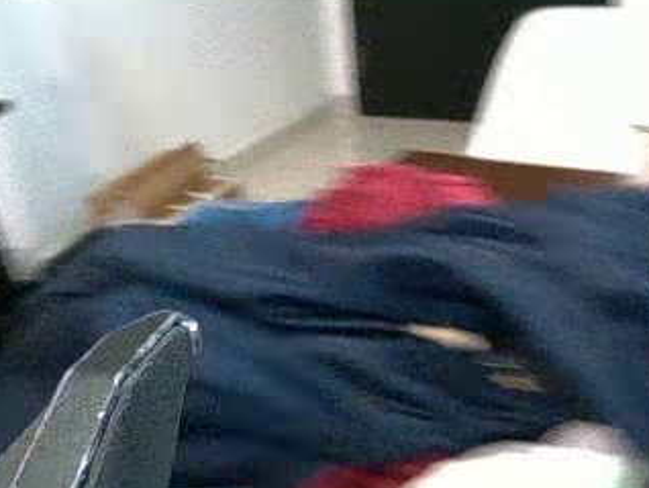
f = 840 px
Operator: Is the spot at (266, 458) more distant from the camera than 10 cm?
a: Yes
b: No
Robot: a
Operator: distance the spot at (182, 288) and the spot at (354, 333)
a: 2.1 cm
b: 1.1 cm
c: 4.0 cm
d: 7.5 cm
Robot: d
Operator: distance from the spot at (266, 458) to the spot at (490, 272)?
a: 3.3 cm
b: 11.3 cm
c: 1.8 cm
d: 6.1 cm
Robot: b
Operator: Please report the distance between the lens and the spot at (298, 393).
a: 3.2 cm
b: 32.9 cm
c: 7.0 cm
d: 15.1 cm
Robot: b
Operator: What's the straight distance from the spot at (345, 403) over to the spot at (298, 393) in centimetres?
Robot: 1.9 cm
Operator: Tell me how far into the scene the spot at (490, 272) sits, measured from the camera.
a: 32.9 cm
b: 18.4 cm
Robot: a
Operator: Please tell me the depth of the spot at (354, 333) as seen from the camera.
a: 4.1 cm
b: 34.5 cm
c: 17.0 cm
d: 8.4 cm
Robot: b
